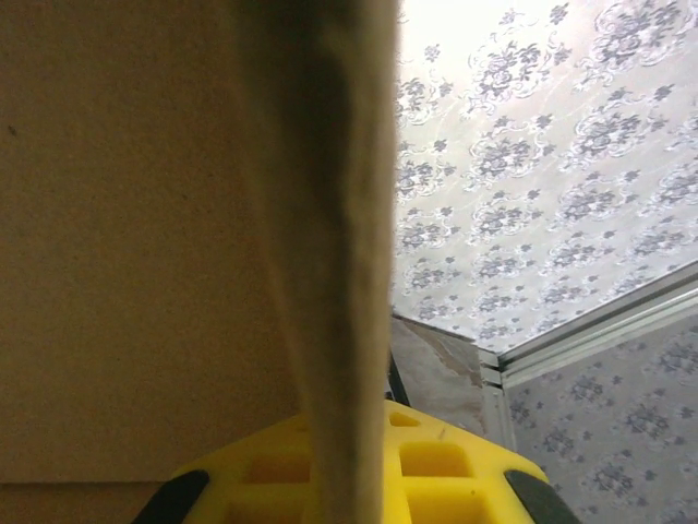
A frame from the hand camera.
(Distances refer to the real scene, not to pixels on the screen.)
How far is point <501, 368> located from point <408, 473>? Roughly 69.2 cm
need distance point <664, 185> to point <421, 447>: Roughly 45.6 cm
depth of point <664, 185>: Roughly 40.6 cm
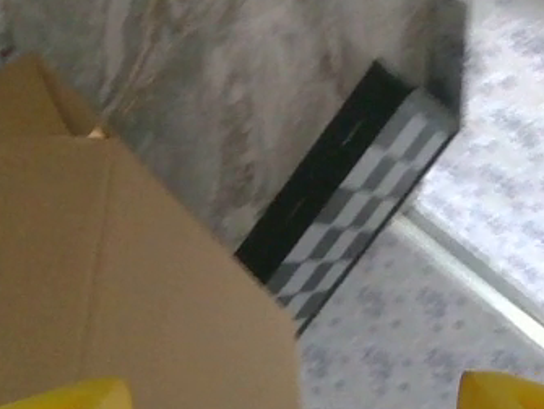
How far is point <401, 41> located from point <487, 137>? Roughly 16.2 cm
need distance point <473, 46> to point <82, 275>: Roughly 43.1 cm
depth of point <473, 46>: Roughly 52.3 cm
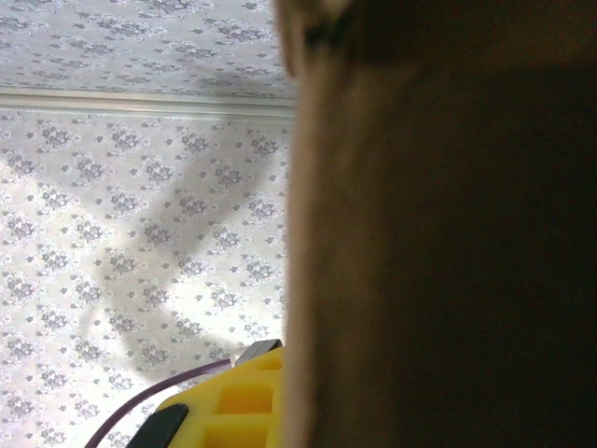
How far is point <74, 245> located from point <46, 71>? Roughly 30.9 cm
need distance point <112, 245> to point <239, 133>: Roughly 32.0 cm
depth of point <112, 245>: Roughly 68.5 cm
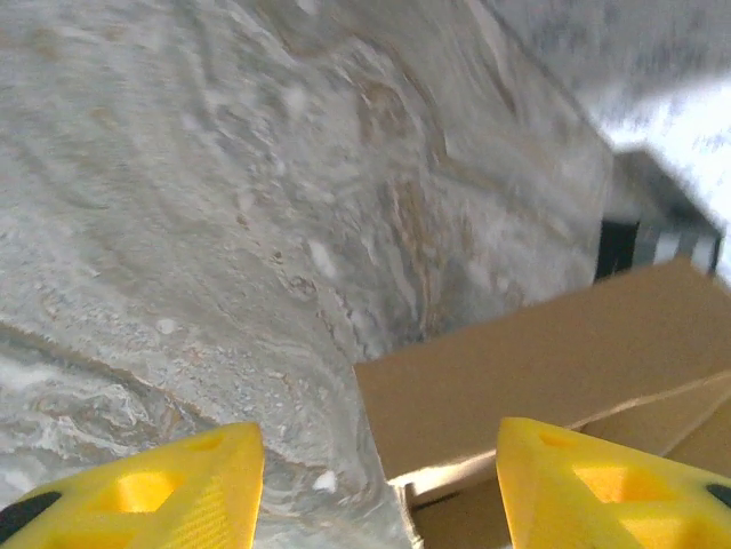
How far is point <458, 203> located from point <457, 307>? Roughly 9.2 cm
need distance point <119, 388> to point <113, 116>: Roughly 16.2 cm
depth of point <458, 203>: Roughly 38.7 cm
